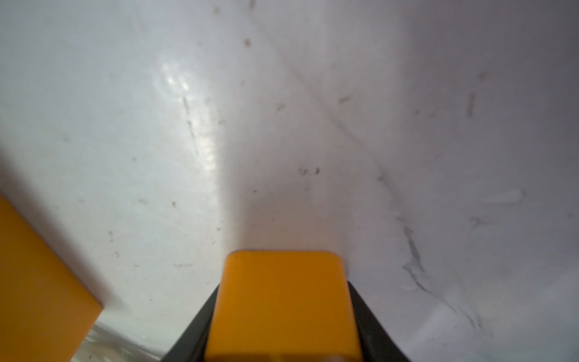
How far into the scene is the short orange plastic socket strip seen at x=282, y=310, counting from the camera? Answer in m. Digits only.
0.066
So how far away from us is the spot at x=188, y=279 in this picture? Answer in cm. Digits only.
9.4
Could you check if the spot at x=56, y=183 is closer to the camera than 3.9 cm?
no
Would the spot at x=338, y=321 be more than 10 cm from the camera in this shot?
no
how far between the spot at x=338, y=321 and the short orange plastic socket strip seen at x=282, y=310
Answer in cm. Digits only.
1.8
